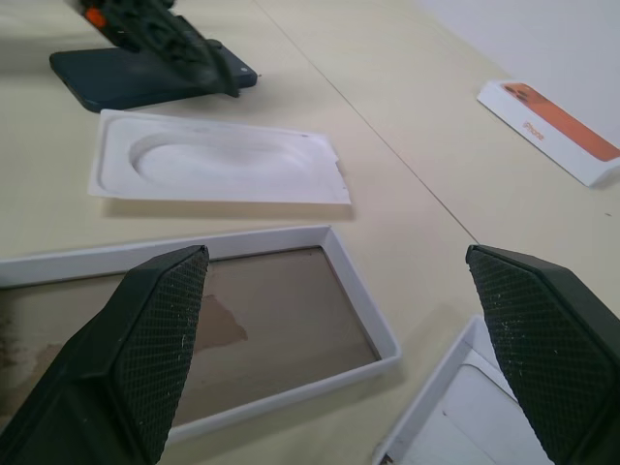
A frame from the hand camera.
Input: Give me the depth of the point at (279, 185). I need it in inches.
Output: Around 11.4 in.
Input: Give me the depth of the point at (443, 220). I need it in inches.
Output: Around 12.5 in.
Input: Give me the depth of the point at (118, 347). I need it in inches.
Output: Around 2.3 in.
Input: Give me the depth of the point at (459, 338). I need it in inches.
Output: Around 8.9 in.
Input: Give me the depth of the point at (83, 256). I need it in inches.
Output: Around 7.6 in.
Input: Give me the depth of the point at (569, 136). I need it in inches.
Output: Around 17.0 in.
